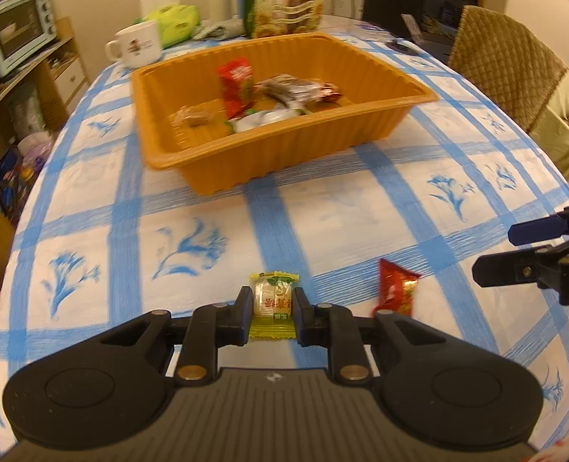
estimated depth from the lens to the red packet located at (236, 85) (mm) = 257
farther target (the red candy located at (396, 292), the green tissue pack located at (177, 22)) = green tissue pack
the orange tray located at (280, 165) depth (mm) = 234
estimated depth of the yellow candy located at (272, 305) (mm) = 144
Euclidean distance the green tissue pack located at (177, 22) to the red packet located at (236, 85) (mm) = 417
